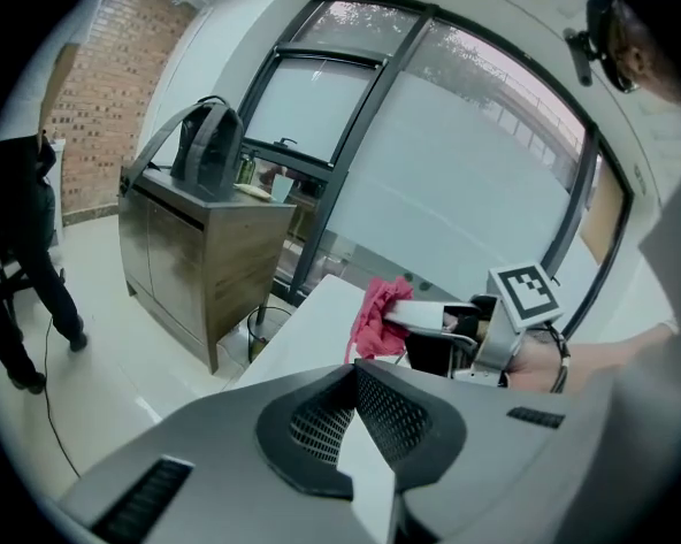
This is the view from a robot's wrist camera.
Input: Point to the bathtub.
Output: I can't spot any bathtub.
Input: What distance is the red cloth from the camera at? Tell me briefly.
Output: That's 0.186 meters.
